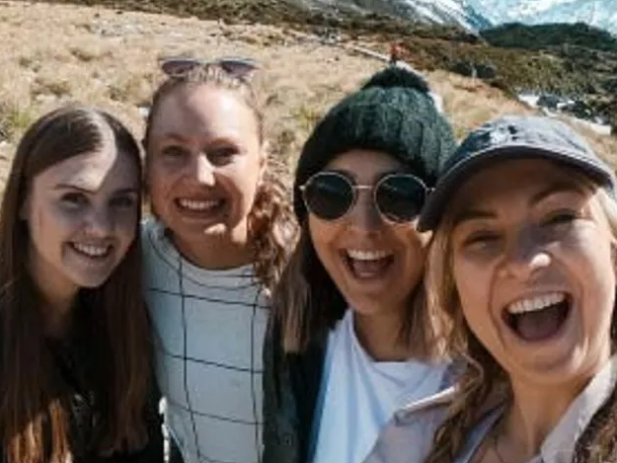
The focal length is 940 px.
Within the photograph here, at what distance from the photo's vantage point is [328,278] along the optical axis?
239cm

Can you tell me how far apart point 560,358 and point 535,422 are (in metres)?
0.19

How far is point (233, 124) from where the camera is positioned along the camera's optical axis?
2.48 m

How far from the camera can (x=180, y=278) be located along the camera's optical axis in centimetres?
264

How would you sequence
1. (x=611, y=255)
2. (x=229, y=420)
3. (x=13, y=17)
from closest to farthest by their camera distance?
1. (x=611, y=255)
2. (x=229, y=420)
3. (x=13, y=17)

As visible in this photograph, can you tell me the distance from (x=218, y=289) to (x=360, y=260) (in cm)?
55

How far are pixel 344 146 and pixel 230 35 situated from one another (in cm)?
2464

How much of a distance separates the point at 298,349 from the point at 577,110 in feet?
84.4

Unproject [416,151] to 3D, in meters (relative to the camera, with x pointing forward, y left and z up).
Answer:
(2.22, -0.25, 0.19)

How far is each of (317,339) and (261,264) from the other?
1.16 feet

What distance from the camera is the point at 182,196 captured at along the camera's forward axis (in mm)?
2477

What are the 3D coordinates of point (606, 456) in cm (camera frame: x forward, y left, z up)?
(142, -45, -34)

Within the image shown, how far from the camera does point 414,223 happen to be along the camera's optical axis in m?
2.20

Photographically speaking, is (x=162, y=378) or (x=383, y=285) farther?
(x=162, y=378)

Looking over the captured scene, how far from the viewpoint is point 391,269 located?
224cm

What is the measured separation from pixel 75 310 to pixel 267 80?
14.1 metres

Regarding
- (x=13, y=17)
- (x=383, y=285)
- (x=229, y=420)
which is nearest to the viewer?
(x=383, y=285)

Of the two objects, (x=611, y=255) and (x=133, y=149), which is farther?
(x=133, y=149)

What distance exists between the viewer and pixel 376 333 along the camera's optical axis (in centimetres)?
230

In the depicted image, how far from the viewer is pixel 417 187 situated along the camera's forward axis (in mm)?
2188

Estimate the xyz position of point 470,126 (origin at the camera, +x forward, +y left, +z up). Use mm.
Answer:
(15785, -2703, 1755)

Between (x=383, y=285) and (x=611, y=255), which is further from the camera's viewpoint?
(x=383, y=285)

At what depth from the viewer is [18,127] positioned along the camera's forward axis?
11199 millimetres
